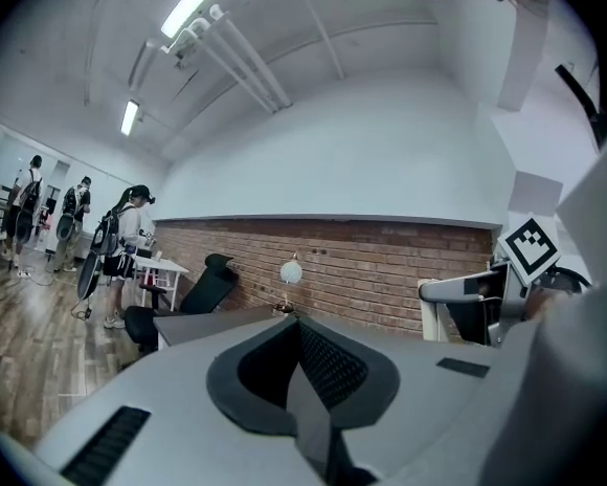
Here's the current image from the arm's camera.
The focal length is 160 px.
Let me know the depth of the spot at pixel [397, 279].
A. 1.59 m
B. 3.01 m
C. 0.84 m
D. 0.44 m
C
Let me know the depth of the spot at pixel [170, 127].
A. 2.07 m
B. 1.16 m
A
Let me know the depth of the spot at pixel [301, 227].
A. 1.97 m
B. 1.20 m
B
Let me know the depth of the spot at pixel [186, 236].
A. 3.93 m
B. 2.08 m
B
